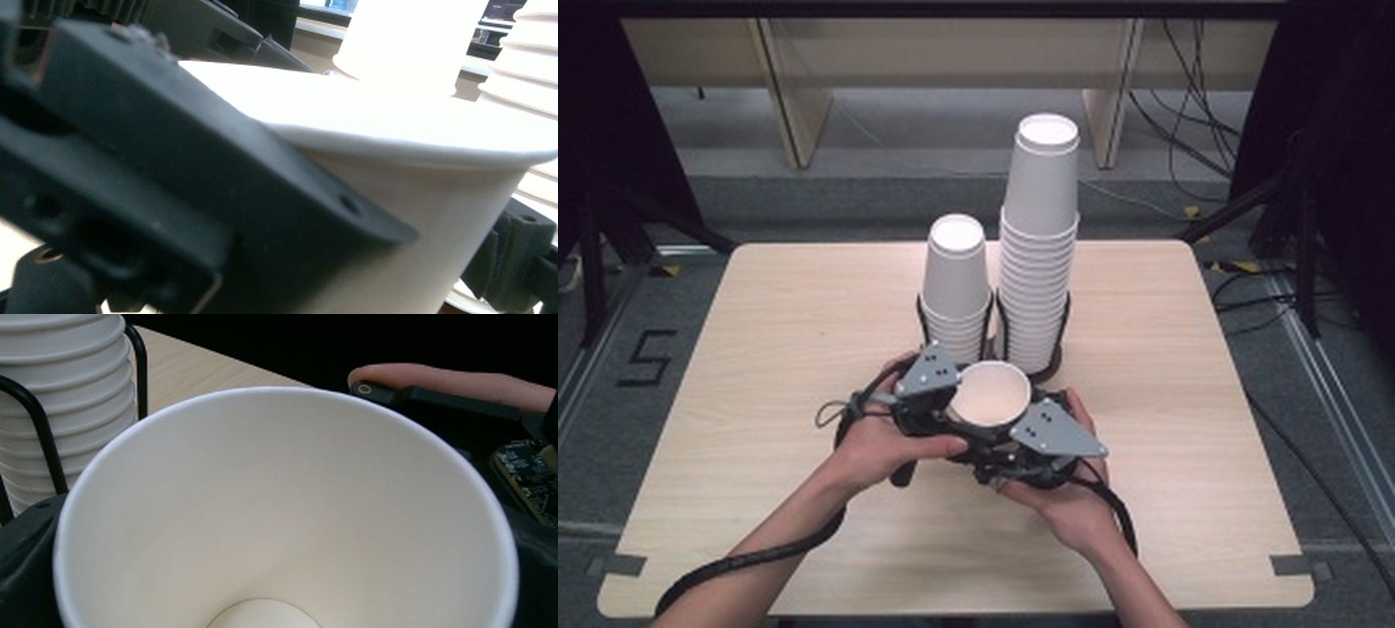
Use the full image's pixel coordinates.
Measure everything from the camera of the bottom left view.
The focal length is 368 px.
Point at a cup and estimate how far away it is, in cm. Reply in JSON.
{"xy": [279, 554], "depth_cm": 13.4}
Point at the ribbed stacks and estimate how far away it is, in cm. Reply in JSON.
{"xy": [34, 377], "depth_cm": 16.4}
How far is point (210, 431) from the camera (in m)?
0.096
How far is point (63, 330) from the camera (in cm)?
16.1
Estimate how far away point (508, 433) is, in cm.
13.5
